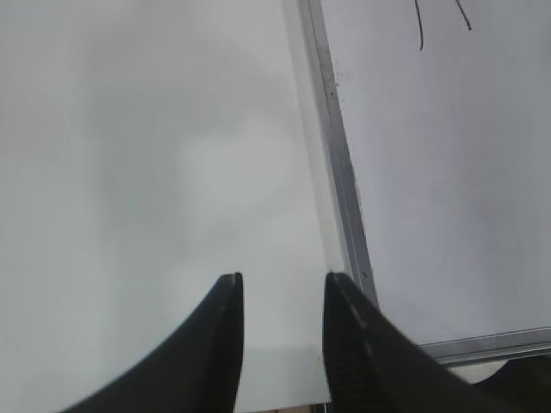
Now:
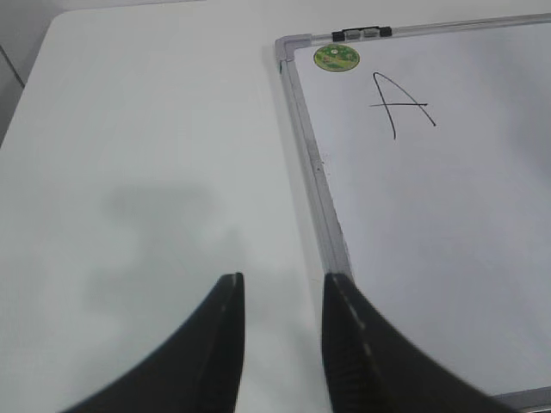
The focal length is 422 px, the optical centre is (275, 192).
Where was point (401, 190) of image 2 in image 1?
[422, 121]
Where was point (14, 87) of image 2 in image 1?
out of view
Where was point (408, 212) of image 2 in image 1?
[426, 149]
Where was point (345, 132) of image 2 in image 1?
[364, 41]
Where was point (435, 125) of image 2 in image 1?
[470, 28]
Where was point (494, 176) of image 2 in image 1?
[528, 100]
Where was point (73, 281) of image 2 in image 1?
[89, 226]
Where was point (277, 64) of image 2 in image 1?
out of view
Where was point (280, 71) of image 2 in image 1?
out of view
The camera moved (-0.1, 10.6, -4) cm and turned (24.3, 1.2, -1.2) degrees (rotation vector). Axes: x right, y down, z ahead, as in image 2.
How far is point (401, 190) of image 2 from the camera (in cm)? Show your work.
In image 1: (422, 121)
Lens distortion: small
Corrected for the turn = (422, 121) rotated by (-24.3, -1.2, 1.2) degrees = (415, 306)
Parallax in y = 306 − 190 = 116 px
Pixels from centre = 306 − 192 = 114 px
Depth = (focal length × move down − pixels from centre × move ahead) / parallax = (422 × 10.6 − 114 × (-4)) / 116 = (4473.2 − (-456)) / 116 = 4929.2 / 116 = 42.5 cm
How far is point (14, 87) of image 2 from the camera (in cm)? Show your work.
In image 1: out of view, so can't triangulate
Depth ≈ 72.3 cm
